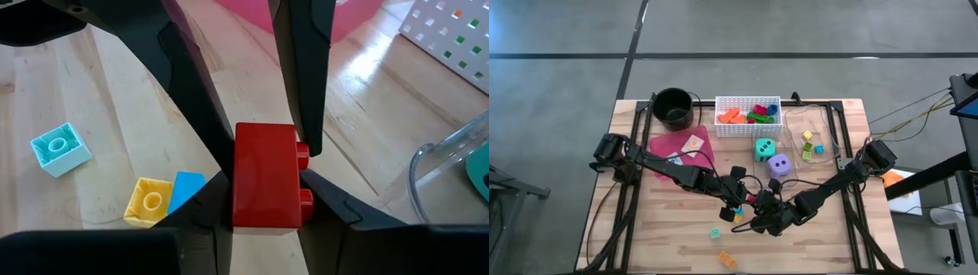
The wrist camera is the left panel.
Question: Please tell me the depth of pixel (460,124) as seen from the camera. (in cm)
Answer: around 25 cm

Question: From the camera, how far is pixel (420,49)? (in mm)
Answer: around 317 mm

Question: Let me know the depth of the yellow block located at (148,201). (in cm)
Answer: around 18 cm

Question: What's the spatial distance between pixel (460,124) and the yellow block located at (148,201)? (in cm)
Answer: around 30 cm

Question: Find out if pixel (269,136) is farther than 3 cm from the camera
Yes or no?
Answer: yes

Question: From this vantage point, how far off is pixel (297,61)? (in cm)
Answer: around 7 cm

